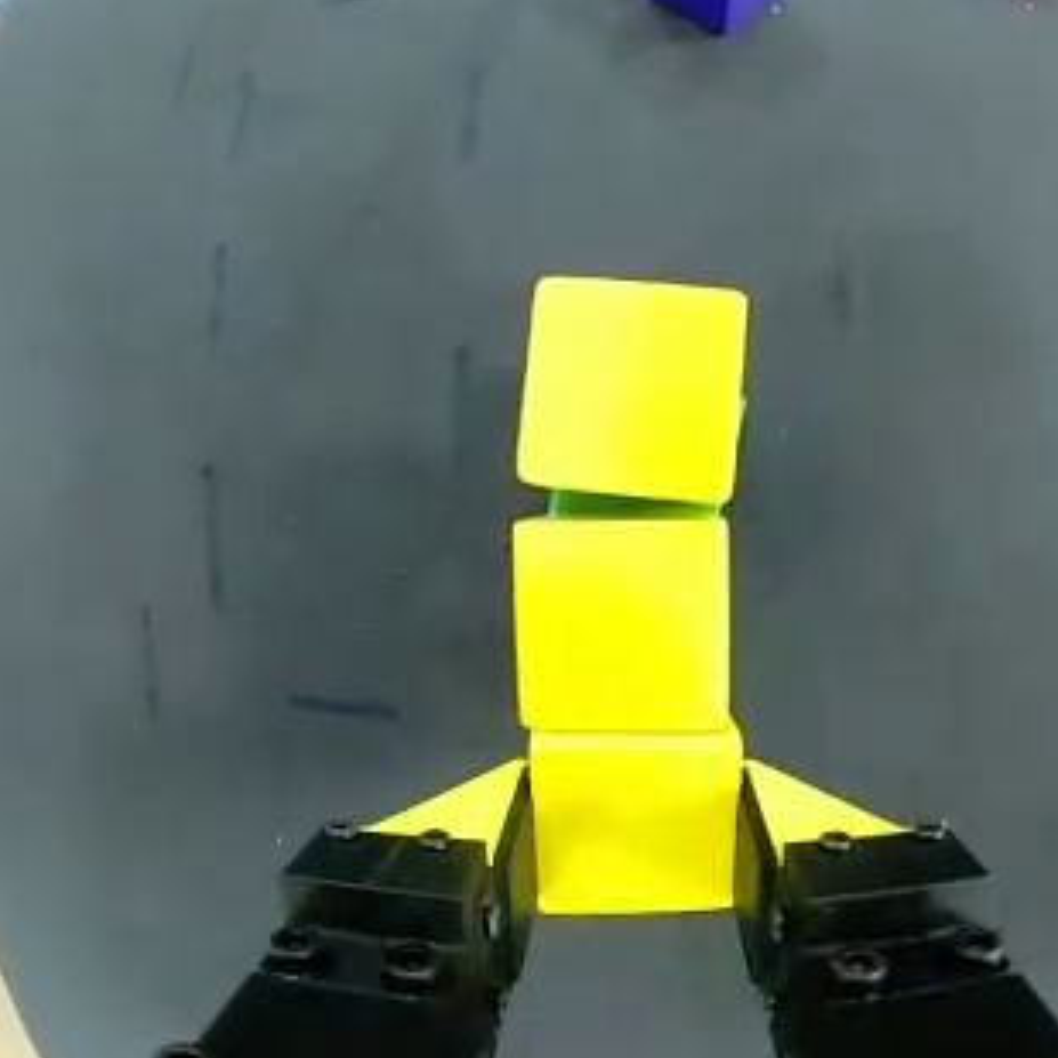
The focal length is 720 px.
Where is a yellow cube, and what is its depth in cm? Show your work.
Location: (635, 371)
Edge pixels: (524, 378), (742, 399)
Size in pixels = sqrt((742 - 524)^2 + (399 - 378)^2) = 219 px
Actual size: about 3.0 cm
Depth = focal length * actual size / size in pixels = 720 * 3.0 / 219 = 9.9 cm
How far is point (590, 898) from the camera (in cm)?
9.8
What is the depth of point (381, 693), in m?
0.192
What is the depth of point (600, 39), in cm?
18.6
